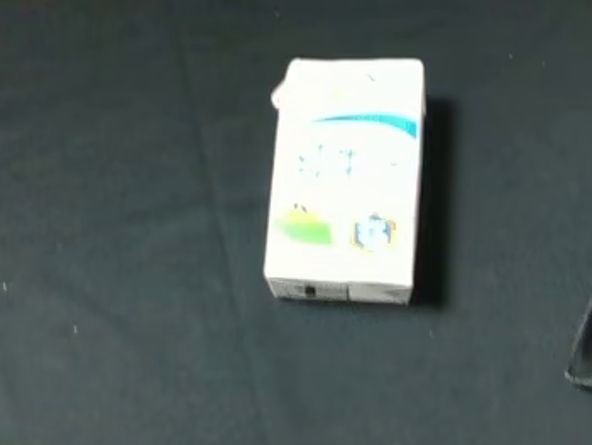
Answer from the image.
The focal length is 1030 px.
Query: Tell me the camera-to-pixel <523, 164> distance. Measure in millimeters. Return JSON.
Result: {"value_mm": 499}
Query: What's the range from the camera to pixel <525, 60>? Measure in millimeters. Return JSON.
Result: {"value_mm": 516}
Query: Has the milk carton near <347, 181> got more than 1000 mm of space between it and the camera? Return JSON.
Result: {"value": false}
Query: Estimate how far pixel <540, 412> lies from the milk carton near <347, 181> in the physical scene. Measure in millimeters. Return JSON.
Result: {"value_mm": 136}
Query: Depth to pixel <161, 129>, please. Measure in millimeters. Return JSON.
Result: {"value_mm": 530}
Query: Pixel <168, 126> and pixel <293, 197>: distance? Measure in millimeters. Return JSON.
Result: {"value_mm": 100}
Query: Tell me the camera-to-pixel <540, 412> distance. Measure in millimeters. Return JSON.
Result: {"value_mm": 462}
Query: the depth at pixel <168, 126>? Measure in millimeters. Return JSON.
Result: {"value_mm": 530}
